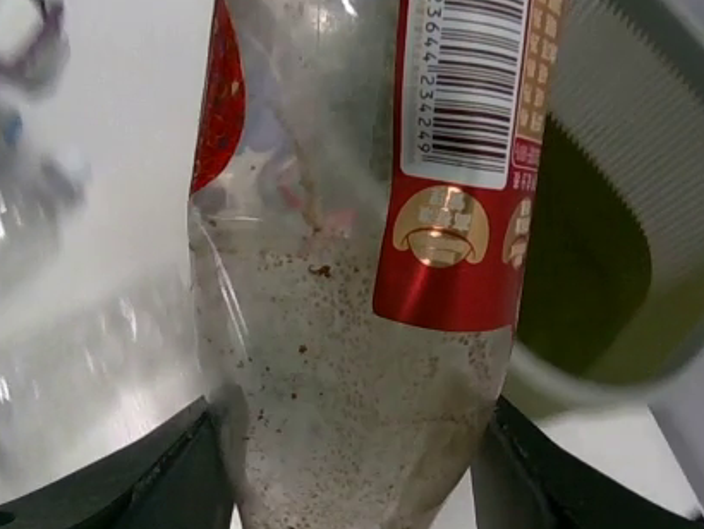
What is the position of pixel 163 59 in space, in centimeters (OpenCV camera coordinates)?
(-17.1, -18.6, 64.1)

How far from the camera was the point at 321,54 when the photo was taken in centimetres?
9.4

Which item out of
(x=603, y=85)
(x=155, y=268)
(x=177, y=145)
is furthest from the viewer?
(x=177, y=145)

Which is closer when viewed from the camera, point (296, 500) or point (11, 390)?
point (296, 500)

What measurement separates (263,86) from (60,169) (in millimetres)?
475

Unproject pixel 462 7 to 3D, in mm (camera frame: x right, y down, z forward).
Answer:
(15, -33, 90)

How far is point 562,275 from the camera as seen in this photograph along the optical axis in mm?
507

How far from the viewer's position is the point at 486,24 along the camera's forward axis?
91 millimetres

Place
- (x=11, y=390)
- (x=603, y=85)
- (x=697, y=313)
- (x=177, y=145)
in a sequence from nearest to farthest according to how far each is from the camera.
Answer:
(x=697, y=313) → (x=603, y=85) → (x=11, y=390) → (x=177, y=145)

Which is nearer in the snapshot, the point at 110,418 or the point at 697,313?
the point at 697,313

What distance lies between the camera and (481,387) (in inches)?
4.10

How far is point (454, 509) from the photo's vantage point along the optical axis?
0.532m

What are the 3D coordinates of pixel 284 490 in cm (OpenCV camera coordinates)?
(-1.1, 3.6, 10.4)

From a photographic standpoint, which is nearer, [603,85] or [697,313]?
[697,313]

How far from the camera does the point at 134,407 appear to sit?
1.624 ft

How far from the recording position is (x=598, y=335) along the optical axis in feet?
1.455

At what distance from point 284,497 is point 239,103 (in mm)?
60

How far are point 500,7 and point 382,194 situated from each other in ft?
0.095

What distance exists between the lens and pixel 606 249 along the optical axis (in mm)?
471

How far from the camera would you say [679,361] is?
0.297 metres

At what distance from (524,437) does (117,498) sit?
0.064 metres
